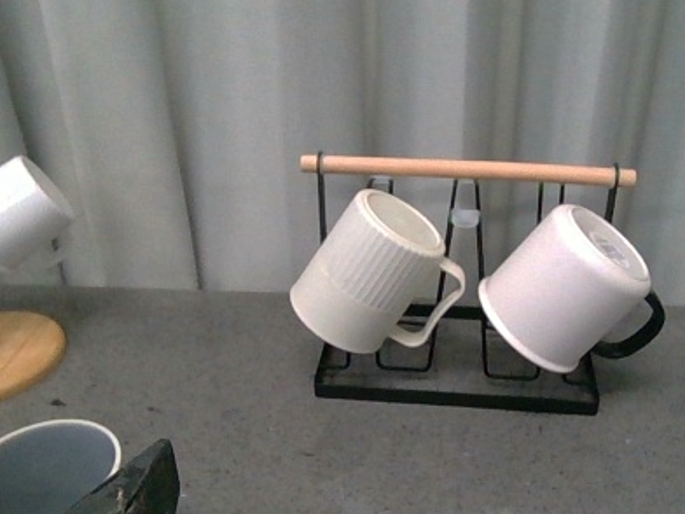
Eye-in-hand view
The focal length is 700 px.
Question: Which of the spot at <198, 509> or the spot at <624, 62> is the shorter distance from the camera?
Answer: The spot at <198, 509>

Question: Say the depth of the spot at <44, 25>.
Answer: 0.628m

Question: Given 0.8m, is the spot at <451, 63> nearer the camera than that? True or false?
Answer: True

